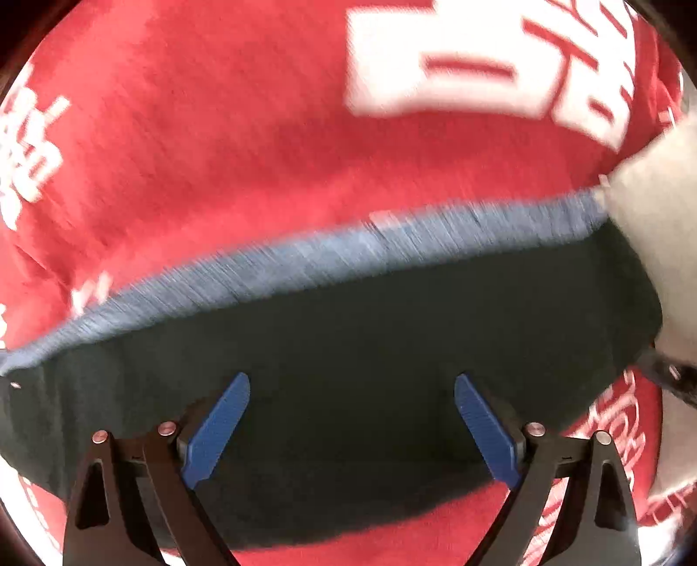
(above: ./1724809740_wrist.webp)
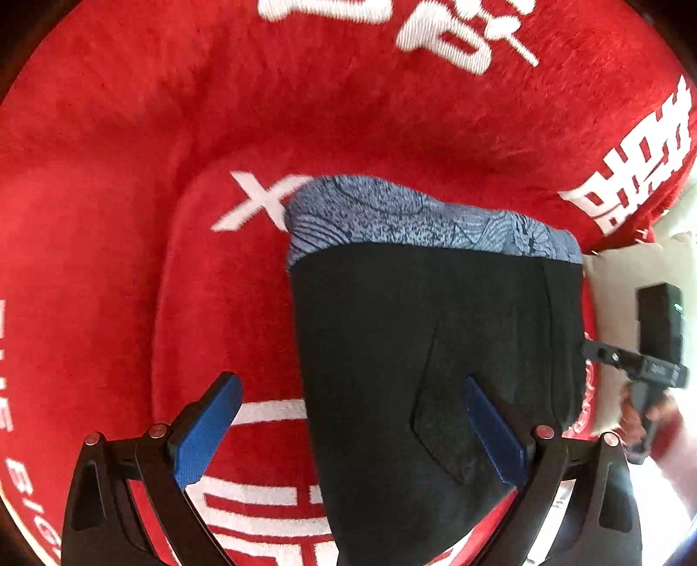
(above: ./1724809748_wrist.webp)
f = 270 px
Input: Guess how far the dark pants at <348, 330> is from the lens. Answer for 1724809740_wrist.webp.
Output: Approx. 15.0 cm
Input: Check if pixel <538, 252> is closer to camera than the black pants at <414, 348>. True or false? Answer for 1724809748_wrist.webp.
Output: False
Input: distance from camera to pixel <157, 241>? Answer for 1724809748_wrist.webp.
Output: Approx. 15.8 cm
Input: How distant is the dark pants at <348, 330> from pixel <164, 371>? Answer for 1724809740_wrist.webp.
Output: Approx. 12.5 cm
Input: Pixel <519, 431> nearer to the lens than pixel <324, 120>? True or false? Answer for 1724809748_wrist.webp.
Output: True
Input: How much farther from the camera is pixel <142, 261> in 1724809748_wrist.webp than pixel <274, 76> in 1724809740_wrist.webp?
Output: 3.4 cm
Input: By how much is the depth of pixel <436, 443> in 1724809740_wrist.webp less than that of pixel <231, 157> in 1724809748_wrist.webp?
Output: 5.5 cm
